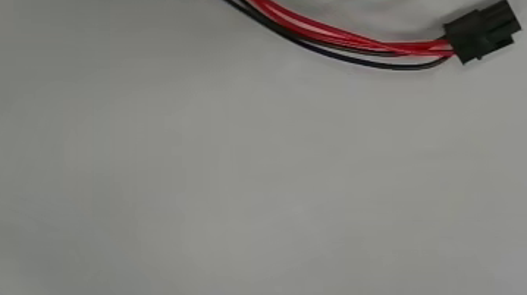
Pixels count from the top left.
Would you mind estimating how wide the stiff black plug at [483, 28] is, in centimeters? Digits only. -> 1.8
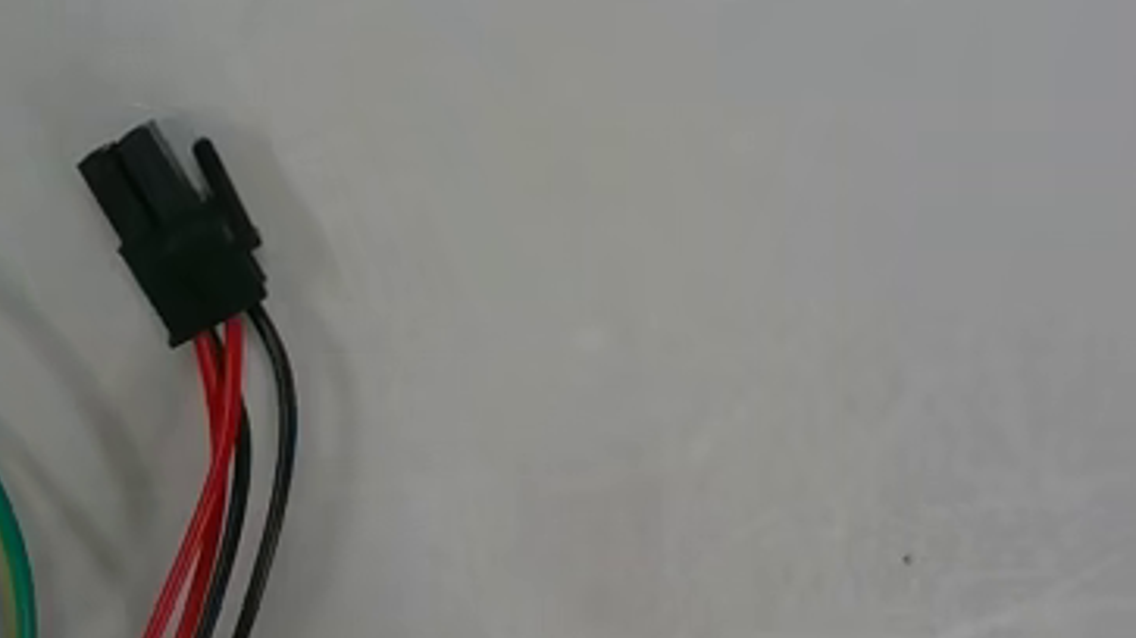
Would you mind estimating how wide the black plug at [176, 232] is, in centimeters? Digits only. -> 1.8
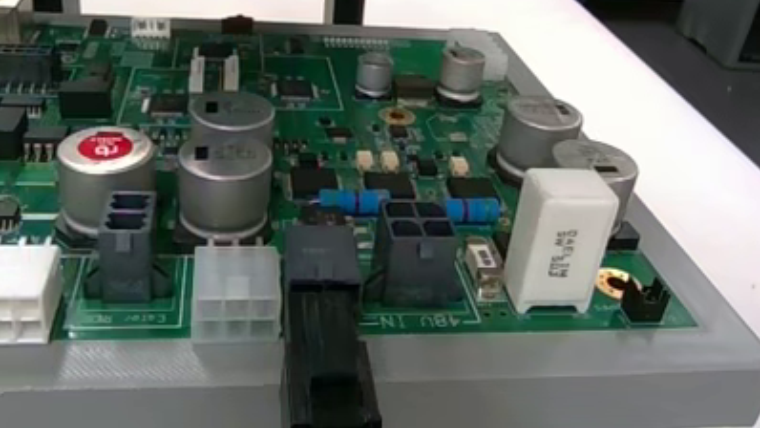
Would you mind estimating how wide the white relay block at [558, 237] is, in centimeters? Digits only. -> 1.6
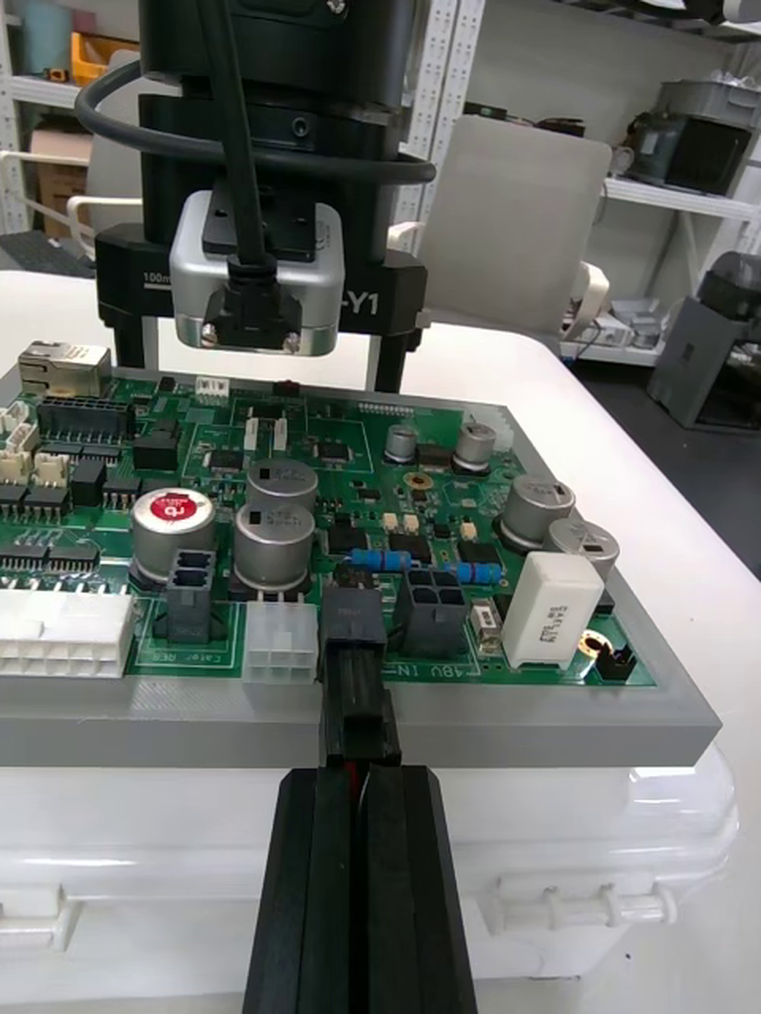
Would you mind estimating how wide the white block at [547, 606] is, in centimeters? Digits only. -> 1.6
